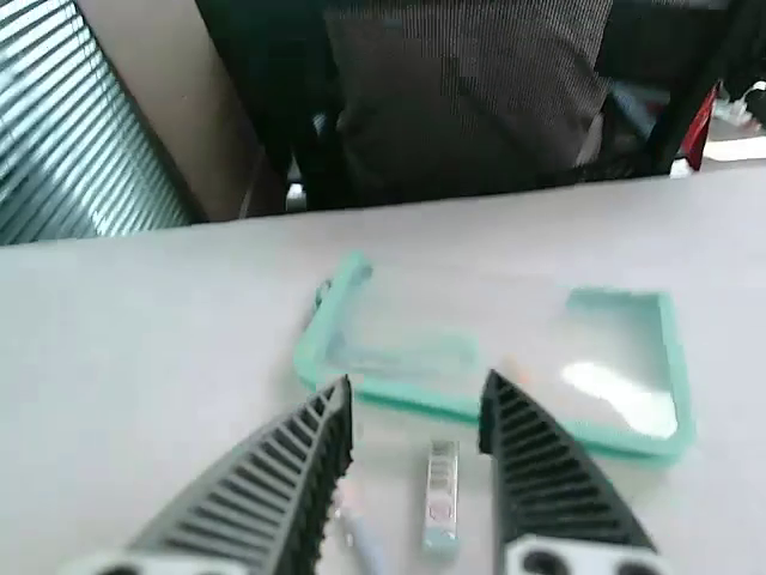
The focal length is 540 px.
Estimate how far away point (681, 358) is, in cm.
29.3
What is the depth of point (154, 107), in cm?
99.7
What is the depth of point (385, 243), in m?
0.409
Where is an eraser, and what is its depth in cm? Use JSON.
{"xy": [441, 513], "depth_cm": 25.6}
